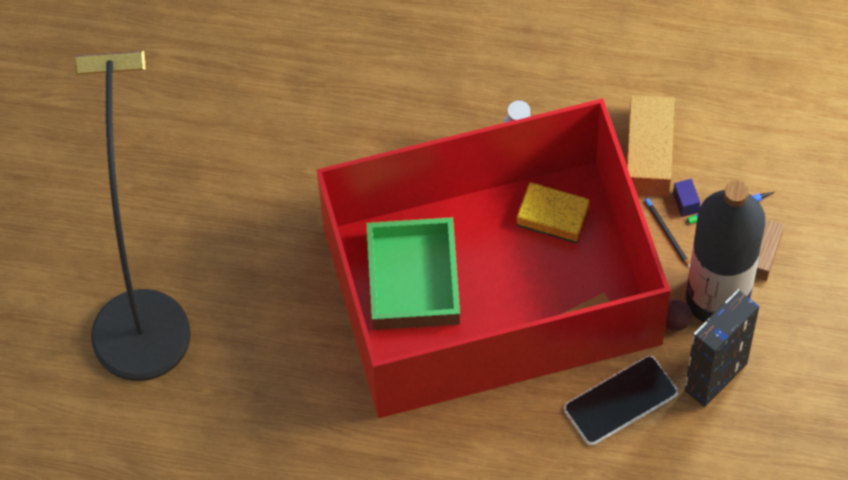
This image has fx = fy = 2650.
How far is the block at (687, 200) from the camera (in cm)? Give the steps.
Actual size ~ 4.8 cm
Edge pixels: (680, 181), (692, 214)
Apparent size = sqrt((692 - 680)**2 + (214 - 181)**2) = 35 px
Distance = focal length * actual size / apparent size = 2650 * 4.8 / 35 = 363.4 cm
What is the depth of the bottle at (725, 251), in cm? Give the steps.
Actual size ~ 8.6 cm
Edge pixels: (693, 246), (758, 258)
Apparent size = sqrt((758 - 693)**2 + (258 - 246)**2) = 66 px
Distance = focal length * actual size / apparent size = 2650 * 8.6 / 66 = 345.3 cm
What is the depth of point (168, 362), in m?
3.579
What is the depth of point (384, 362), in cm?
340.5
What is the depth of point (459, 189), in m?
3.683
